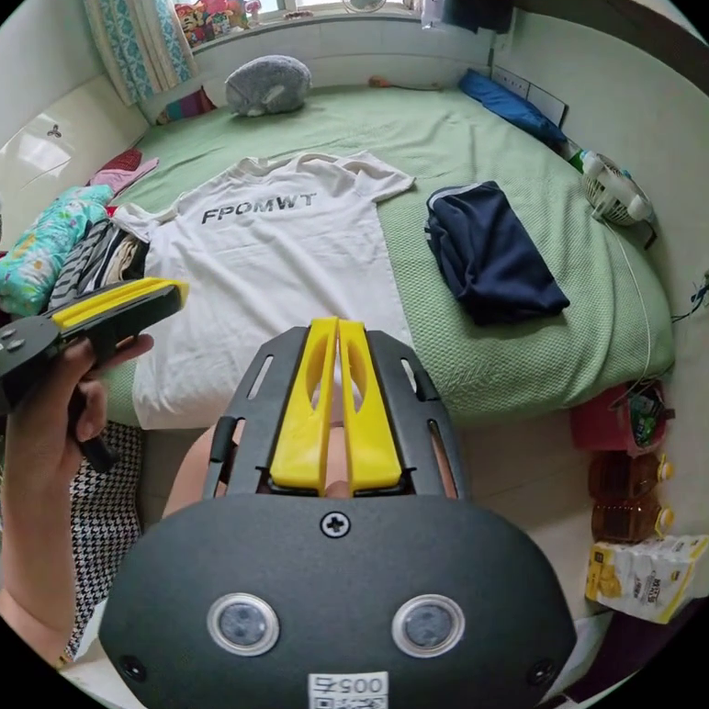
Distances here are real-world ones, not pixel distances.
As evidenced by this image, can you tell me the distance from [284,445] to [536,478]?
1035mm

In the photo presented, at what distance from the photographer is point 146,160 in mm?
768

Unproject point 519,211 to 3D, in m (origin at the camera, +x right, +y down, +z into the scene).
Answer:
(0.405, -0.332, 0.484)

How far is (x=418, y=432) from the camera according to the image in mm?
73

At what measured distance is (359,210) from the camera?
483mm

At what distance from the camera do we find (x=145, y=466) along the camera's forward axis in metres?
0.77

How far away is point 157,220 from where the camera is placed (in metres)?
0.50

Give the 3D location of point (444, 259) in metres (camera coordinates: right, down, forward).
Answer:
(0.150, -0.155, 0.392)

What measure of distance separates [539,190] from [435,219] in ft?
1.43

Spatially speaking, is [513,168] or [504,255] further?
[513,168]

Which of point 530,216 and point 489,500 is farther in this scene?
point 489,500

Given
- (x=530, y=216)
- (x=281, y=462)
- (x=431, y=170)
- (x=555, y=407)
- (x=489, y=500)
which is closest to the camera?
(x=281, y=462)

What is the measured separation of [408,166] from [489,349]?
0.51 meters

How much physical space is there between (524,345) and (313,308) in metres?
0.37

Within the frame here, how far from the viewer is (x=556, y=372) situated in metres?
0.38

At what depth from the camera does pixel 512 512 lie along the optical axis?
0.71 m

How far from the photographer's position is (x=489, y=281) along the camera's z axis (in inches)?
14.72

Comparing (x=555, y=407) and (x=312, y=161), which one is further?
(x=312, y=161)

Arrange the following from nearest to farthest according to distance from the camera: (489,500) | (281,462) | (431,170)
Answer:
(281,462) → (431,170) → (489,500)

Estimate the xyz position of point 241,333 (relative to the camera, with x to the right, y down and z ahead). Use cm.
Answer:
(-19.3, -3.3, 41.3)

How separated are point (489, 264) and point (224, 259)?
52.3 centimetres

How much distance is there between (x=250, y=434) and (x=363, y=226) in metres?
0.49

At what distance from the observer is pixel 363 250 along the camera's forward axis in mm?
449
